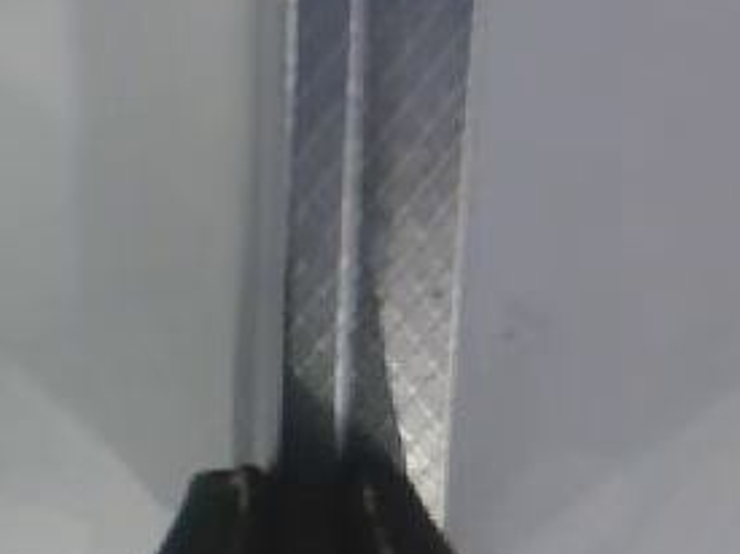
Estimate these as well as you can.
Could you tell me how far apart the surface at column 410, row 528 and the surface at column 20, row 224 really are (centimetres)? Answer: 5 cm
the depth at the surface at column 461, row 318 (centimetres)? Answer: 12 cm
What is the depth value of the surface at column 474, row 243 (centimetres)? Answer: 12 cm
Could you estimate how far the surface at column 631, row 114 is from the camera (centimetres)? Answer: 12 cm
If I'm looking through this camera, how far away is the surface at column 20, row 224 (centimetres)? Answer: 12 cm
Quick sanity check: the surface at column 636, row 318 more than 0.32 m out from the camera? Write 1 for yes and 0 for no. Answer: 0
